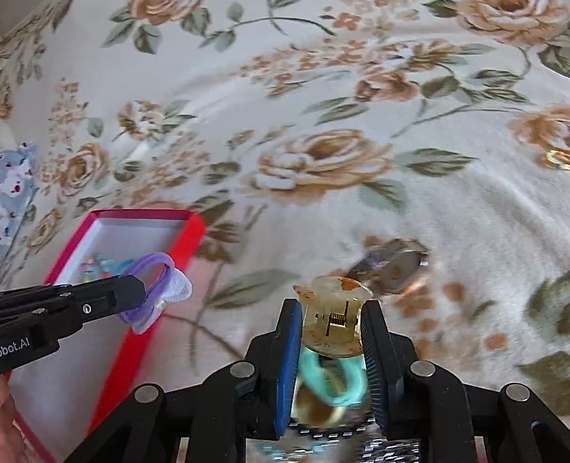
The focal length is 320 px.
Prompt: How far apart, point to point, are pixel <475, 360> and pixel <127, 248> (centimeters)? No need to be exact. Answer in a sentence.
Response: The real-world distance between pixel <475, 360> and pixel <127, 248> is approximately 36 cm.

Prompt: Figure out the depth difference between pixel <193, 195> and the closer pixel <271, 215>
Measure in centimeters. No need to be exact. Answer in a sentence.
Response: The offset in depth of pixel <193, 195> relative to pixel <271, 215> is 8 cm.

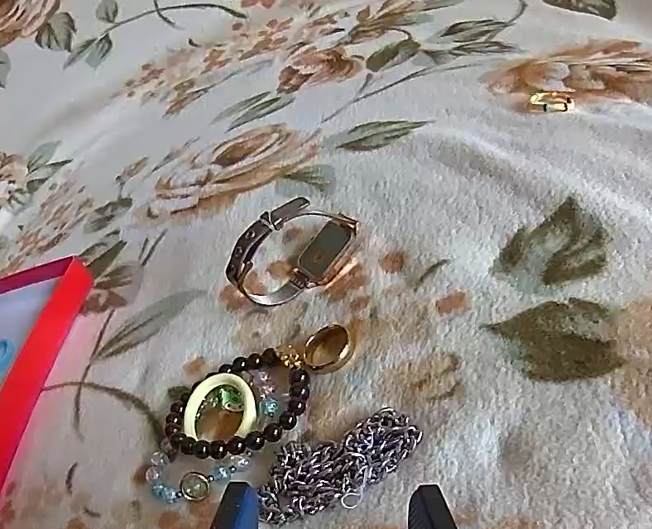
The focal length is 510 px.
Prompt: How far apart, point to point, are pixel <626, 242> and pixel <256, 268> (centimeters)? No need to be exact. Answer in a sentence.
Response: The real-world distance between pixel <626, 242> and pixel <256, 268> is approximately 19 cm.

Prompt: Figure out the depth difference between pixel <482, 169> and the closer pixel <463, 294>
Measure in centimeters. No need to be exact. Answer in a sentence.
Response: The offset in depth of pixel <482, 169> relative to pixel <463, 294> is 6 cm.

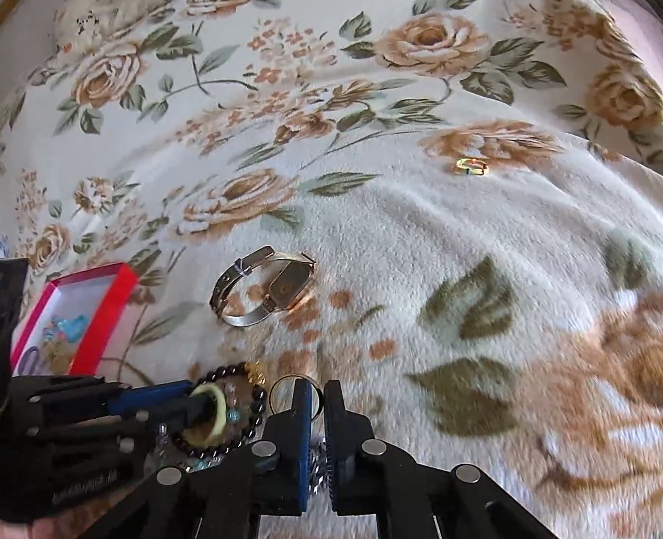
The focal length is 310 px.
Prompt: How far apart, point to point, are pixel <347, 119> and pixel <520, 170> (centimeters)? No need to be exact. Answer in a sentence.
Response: The real-world distance between pixel <347, 119> and pixel <520, 170> is approximately 24 cm.

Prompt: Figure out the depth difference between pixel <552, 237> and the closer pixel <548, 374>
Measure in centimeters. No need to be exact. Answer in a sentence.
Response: The offset in depth of pixel <552, 237> relative to pixel <548, 374> is 5 cm.

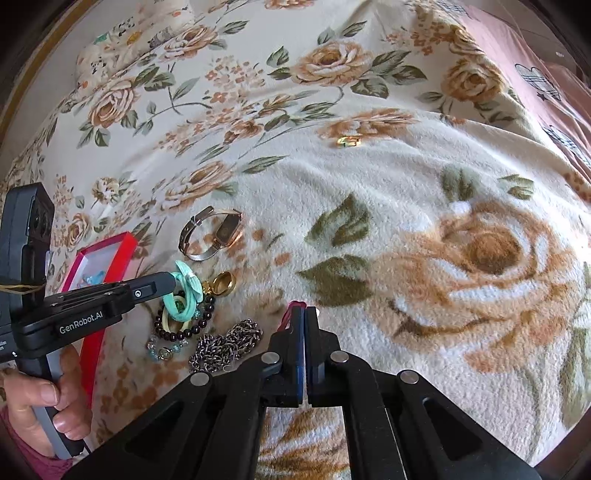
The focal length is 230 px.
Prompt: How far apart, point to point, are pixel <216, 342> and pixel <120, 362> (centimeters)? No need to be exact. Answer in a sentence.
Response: The real-world distance between pixel <216, 342> and pixel <120, 362> is approximately 13 cm.

